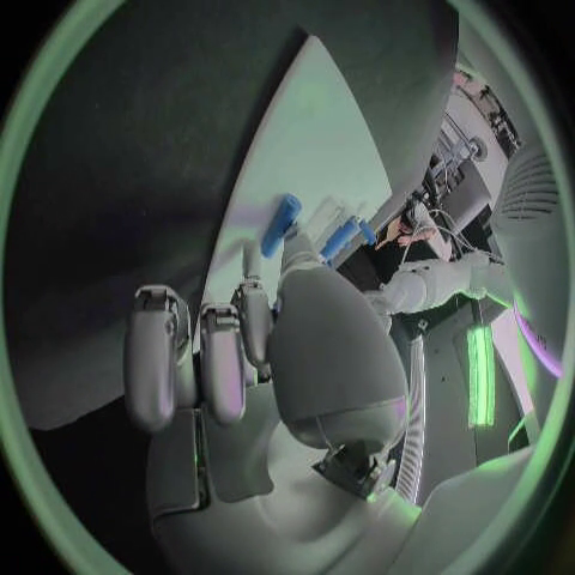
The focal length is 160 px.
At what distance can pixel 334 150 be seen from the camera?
10.5 centimetres

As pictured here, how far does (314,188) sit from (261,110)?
80 mm

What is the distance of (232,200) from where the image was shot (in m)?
0.093

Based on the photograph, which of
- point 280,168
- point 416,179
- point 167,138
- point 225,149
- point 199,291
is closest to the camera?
point 167,138

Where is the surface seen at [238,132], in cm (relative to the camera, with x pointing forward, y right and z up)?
(6.5, -2.3, 6.2)

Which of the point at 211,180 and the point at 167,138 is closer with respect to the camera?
the point at 167,138

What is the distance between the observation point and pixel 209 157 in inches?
2.59

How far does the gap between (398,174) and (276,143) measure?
0.294m

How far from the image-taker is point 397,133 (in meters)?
0.125

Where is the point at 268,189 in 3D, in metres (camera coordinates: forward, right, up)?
(0.104, -0.011, 0.054)

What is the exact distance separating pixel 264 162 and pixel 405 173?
1.147 feet

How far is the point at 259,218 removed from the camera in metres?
0.121

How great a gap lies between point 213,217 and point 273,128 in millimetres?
58

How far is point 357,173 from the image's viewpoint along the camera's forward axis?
0.151 metres

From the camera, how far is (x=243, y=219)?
11.2 centimetres

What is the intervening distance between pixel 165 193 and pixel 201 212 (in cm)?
2.6

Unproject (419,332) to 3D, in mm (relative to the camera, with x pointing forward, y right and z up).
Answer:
(2408, 2593, -694)

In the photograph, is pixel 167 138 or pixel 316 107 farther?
pixel 316 107

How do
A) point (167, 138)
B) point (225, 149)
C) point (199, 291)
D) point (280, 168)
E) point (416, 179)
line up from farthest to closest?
1. point (416, 179)
2. point (199, 291)
3. point (280, 168)
4. point (225, 149)
5. point (167, 138)

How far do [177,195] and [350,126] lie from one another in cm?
12.2

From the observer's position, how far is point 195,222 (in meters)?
0.091

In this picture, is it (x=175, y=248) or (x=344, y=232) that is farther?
(x=344, y=232)

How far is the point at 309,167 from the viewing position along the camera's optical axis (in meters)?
0.107
